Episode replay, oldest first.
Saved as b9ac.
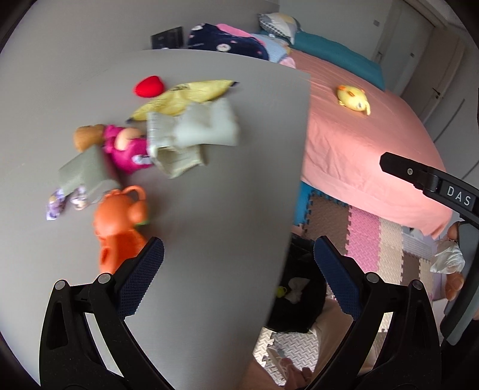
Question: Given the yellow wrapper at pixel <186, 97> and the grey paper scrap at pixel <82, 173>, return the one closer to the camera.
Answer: The grey paper scrap.

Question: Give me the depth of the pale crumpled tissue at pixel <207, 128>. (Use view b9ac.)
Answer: Approximately 130 mm.

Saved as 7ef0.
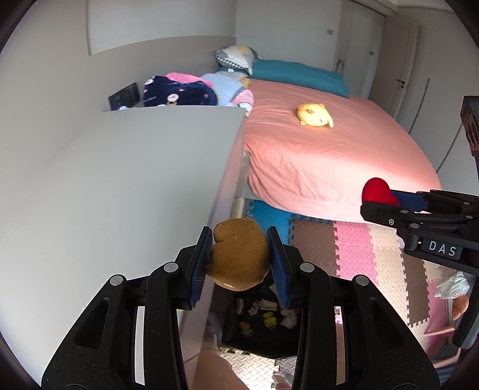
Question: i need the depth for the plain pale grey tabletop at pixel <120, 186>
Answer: Approximately 228 mm.

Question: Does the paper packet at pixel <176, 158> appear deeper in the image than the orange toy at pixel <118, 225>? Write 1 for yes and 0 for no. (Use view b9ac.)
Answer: 1

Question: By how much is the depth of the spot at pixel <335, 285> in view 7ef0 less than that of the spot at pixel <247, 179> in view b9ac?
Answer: 101 mm.

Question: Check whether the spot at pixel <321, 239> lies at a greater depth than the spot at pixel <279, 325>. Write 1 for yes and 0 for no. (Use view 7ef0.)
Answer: 1

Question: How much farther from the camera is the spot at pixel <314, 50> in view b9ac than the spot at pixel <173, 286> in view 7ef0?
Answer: 1201 mm.

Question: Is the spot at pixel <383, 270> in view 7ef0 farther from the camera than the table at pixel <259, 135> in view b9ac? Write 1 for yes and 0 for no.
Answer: 1

